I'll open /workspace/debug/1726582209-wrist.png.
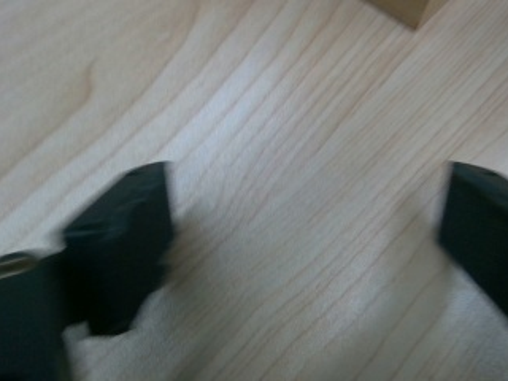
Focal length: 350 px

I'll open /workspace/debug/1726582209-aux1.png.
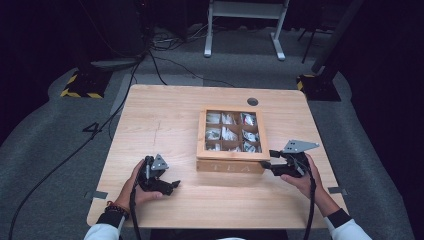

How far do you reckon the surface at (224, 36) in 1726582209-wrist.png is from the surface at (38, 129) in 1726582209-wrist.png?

It's about 7.2 centimetres.

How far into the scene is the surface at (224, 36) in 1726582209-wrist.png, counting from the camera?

Somewhere near 13.1 centimetres.

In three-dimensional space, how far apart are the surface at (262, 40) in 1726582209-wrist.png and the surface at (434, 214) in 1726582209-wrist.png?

That's roughly 8.7 centimetres.

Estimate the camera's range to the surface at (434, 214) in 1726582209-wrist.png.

Somewhere near 9.9 centimetres.

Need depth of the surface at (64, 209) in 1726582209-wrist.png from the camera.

It's roughly 10.9 centimetres from the lens.

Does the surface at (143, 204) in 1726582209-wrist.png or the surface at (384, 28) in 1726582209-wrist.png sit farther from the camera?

I'd go with the surface at (384, 28) in 1726582209-wrist.png.

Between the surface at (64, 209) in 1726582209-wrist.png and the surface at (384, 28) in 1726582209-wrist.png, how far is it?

Roughly 12.9 centimetres in a straight line.

